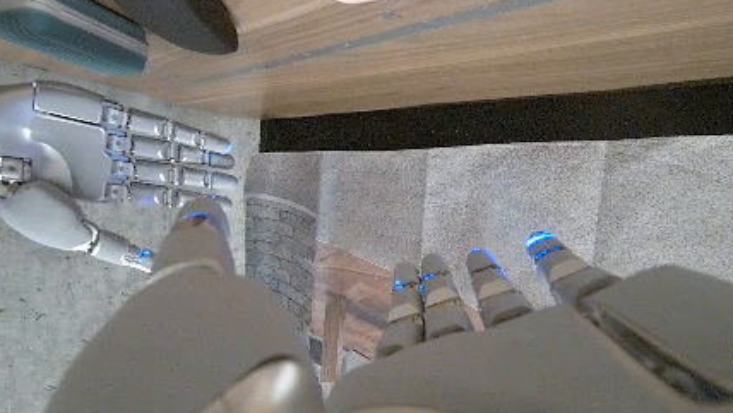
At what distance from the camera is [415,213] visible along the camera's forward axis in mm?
590

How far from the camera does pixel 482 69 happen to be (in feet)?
1.483

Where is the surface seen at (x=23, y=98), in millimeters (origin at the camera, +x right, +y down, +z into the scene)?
(-269, -77, 290)

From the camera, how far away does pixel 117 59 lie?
1.270ft

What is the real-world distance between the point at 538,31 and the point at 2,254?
0.840 meters

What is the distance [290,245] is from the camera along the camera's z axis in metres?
0.759

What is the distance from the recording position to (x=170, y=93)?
72.0cm

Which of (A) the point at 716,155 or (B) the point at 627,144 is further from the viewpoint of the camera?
(B) the point at 627,144

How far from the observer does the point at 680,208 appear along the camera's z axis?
15.79 inches

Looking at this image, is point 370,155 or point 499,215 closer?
point 499,215

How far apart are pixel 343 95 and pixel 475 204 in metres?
0.263

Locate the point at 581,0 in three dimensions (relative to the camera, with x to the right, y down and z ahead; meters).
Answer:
(0.156, -0.136, 0.297)

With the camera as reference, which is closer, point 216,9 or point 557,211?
point 216,9

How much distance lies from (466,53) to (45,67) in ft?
2.224

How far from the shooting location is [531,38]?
367 mm

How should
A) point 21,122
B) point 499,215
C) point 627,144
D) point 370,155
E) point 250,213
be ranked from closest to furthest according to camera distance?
point 21,122 → point 627,144 → point 499,215 → point 370,155 → point 250,213

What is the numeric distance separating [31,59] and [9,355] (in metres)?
0.465

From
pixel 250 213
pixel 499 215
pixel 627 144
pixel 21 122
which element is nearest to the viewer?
pixel 21 122

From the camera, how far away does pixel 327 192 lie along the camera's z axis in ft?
2.292

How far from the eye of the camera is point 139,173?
346mm

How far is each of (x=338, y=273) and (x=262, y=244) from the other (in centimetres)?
21.4

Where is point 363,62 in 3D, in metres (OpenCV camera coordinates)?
(-0.004, -0.155, 0.463)

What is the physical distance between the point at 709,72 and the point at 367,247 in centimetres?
45.4
